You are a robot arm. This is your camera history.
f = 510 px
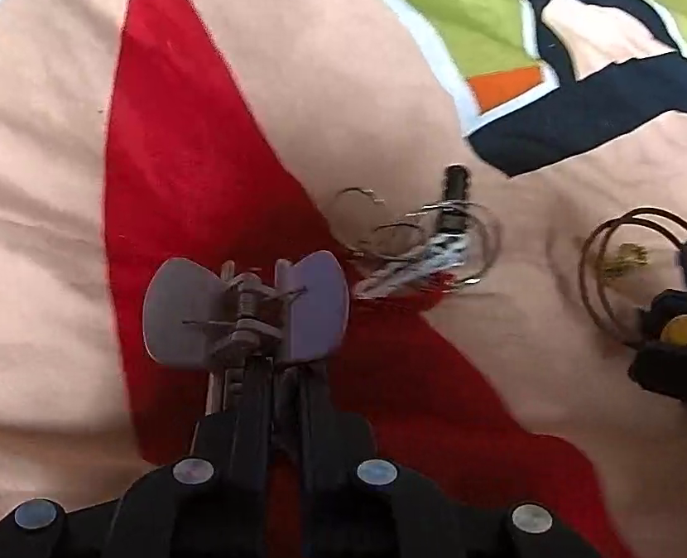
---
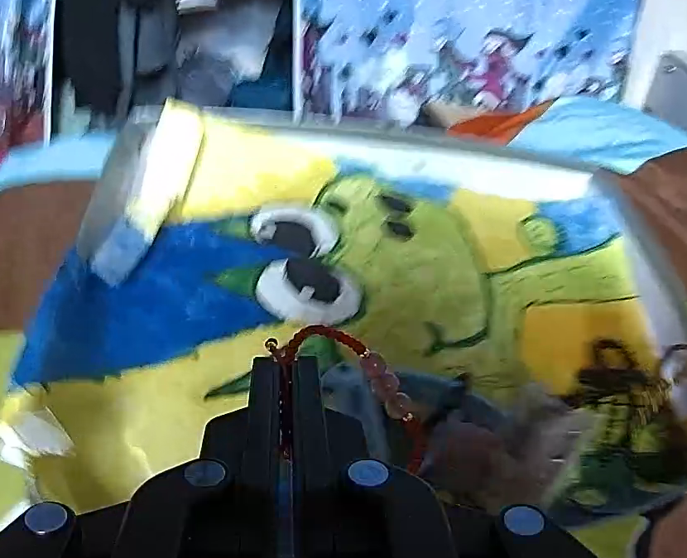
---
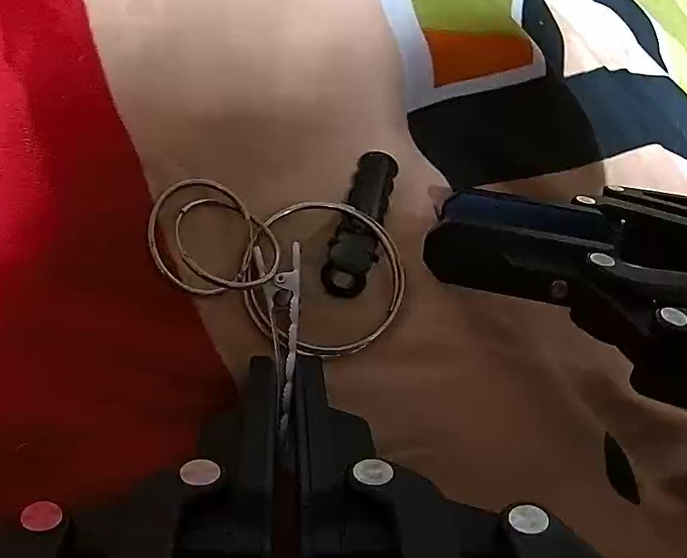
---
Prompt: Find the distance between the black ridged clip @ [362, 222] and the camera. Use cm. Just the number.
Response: 15.0

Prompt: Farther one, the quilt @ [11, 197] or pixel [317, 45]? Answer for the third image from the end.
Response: pixel [317, 45]

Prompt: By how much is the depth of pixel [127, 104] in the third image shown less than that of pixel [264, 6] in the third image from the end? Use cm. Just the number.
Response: 10.4

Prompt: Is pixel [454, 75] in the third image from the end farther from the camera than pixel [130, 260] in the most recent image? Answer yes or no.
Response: yes

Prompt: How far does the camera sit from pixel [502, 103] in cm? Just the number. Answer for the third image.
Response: 18.5

